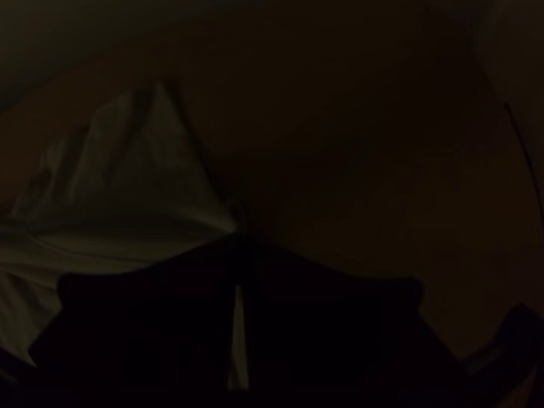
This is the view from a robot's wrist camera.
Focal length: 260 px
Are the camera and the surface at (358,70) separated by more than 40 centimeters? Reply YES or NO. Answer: NO
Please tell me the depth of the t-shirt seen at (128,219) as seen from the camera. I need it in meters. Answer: I'd estimate 0.148 meters.
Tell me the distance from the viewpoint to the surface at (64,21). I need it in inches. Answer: The depth is 6.8 inches.
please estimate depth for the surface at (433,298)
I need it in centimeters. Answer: The depth is 15.8 centimeters.
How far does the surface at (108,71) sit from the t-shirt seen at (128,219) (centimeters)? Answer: approx 18.4 centimeters
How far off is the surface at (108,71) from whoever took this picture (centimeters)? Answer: Its depth is about 21.1 centimeters.
